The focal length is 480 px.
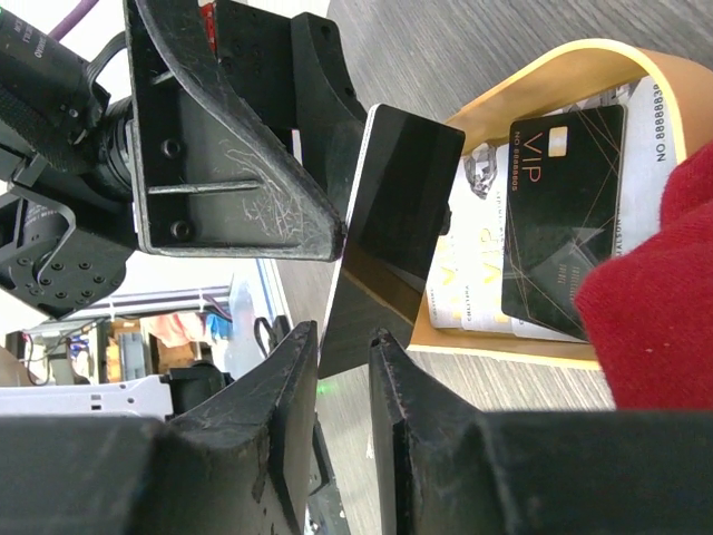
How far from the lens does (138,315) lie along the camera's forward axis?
819mm

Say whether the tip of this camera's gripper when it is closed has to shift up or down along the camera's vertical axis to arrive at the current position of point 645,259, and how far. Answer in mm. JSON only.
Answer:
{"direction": "up", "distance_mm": 21}

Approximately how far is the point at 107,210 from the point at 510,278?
0.225 meters

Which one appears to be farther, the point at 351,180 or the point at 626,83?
the point at 351,180

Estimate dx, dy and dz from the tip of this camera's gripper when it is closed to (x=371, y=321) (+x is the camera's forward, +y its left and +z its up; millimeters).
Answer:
(9, -9, 2)

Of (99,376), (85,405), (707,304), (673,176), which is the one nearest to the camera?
(707,304)

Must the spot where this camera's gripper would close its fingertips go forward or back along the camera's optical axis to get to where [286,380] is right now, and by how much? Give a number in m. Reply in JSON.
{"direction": "back", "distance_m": 0.054}

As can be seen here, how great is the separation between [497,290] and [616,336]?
0.497 feet

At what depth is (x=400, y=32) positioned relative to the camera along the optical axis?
31.1cm

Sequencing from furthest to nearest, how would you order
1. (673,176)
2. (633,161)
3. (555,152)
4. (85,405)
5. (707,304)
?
(85,405)
(555,152)
(633,161)
(673,176)
(707,304)

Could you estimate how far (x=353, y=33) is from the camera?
1.210 ft

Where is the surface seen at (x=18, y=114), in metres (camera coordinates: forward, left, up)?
(0.213, 0.151, 0.068)

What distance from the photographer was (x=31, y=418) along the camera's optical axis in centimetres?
3.4

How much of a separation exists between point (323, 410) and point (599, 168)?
1.260 feet

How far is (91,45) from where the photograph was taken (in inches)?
17.55

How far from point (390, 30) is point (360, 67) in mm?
48

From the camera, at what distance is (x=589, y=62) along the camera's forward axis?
0.500 ft

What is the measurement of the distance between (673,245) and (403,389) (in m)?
0.055

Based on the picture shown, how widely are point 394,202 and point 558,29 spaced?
123 mm

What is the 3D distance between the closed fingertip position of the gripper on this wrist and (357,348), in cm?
1.2

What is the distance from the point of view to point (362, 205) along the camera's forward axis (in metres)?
0.139

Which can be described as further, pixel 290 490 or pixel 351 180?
pixel 351 180

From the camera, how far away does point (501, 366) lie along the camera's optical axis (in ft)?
0.813

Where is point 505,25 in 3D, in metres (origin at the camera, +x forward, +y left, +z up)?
(0.229, -0.071, 0.115)

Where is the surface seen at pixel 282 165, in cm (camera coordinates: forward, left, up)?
(14.5, 2.2, 3.1)

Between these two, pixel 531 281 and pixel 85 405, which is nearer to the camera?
pixel 531 281

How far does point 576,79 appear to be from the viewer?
16.6 cm
